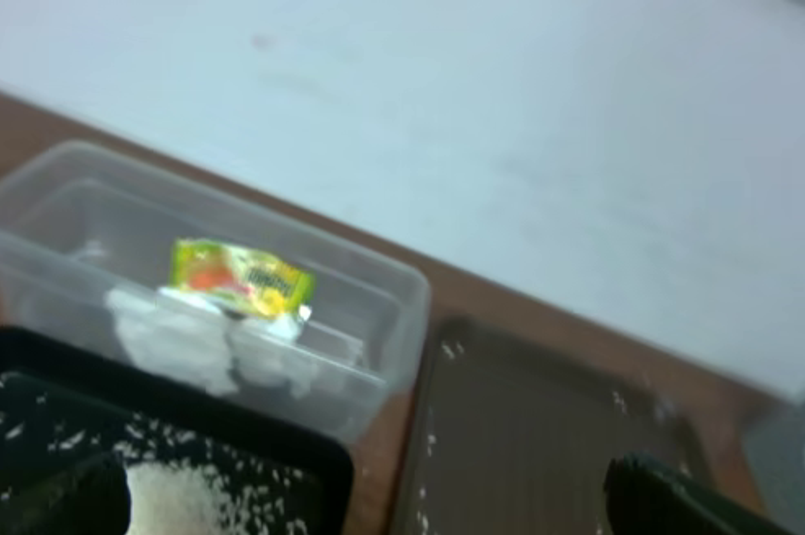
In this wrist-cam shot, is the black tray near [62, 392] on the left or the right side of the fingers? left
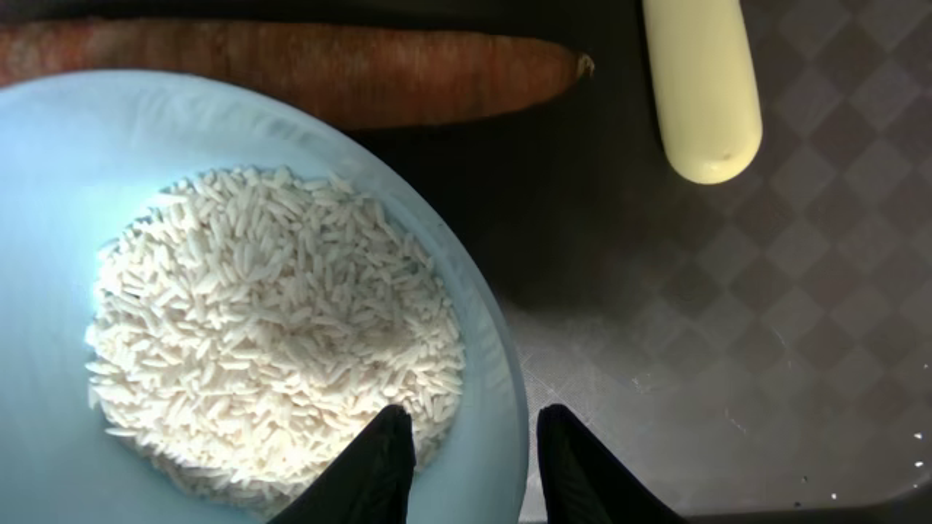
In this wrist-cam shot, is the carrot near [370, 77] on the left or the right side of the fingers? left
